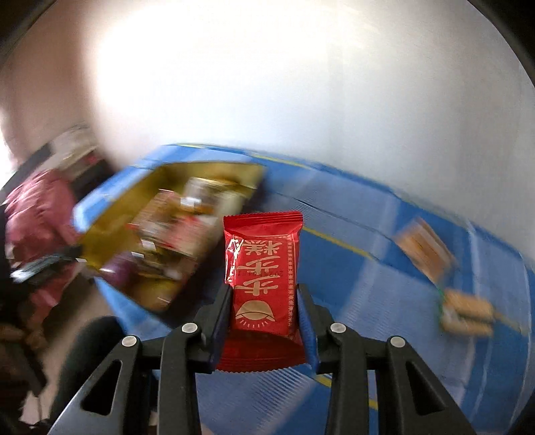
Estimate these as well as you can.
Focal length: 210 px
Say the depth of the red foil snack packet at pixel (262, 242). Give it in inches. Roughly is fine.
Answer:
5 inches
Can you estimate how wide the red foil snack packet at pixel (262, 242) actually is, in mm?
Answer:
43 millimeters
